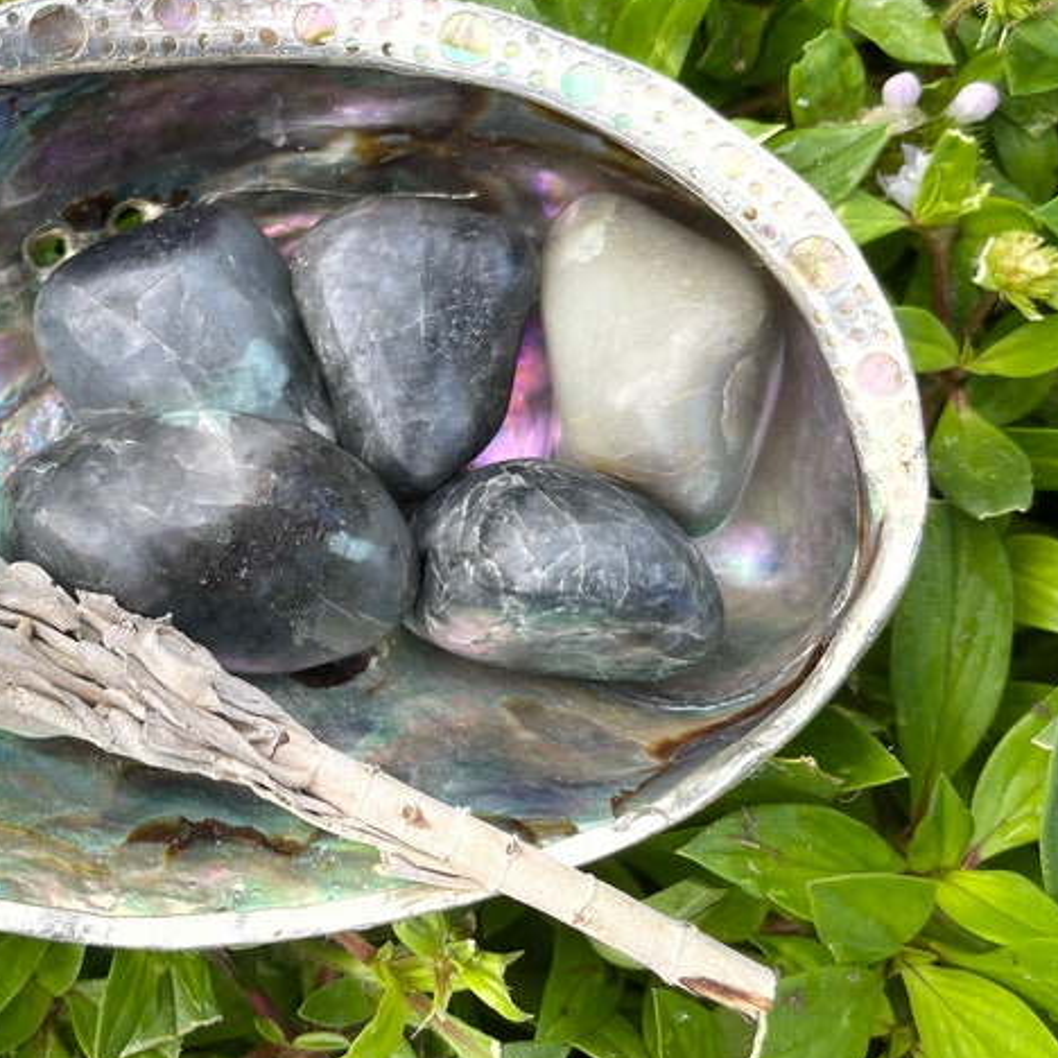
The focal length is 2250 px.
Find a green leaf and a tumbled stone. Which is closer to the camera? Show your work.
Green leaf: at (950, 645), depth: about 26.1 cm
Tumbled stone: at (220, 534), depth: about 23.2 cm
Comparison: 23.2 < 26.1
Closer: tumbled stone
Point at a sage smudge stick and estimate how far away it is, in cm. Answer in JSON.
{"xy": [157, 710], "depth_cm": 22.4}
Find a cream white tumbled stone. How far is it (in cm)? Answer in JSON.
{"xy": [658, 356], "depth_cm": 23.9}
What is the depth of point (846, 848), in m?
0.25
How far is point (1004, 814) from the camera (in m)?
0.26
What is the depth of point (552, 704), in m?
0.25
